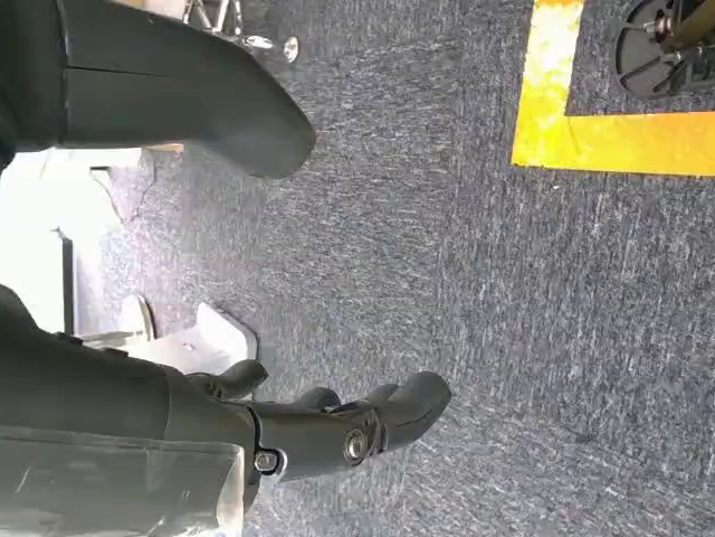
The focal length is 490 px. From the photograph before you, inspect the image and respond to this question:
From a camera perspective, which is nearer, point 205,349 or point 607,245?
point 607,245

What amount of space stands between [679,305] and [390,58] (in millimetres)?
486

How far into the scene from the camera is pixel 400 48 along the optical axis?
0.699 m

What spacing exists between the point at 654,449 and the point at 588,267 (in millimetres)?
196

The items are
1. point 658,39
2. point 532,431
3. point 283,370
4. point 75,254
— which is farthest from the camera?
point 75,254

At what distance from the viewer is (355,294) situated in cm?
82.2

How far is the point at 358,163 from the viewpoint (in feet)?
2.569

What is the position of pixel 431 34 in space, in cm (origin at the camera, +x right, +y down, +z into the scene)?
(9.9, -31.5, 66.1)

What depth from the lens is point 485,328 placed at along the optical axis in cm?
65.0

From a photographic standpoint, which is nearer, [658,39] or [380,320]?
[658,39]

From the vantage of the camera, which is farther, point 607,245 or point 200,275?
point 200,275

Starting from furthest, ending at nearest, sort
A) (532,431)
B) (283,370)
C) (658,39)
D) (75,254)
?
(75,254) → (283,370) → (532,431) → (658,39)

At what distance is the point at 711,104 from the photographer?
0.460 m

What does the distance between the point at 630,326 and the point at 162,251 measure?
1215mm

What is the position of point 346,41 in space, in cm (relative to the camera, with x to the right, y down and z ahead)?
(-1.8, -36.0, 77.1)

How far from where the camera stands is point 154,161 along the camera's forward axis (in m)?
1.350

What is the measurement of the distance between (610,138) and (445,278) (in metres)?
0.264

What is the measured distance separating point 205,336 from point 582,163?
0.893 metres

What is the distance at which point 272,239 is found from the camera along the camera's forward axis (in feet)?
3.207

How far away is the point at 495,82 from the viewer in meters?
0.604

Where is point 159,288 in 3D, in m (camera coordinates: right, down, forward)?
(-0.607, 0.060, 1.430)

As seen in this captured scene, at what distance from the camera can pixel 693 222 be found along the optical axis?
478 mm

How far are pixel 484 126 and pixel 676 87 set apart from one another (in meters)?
0.202
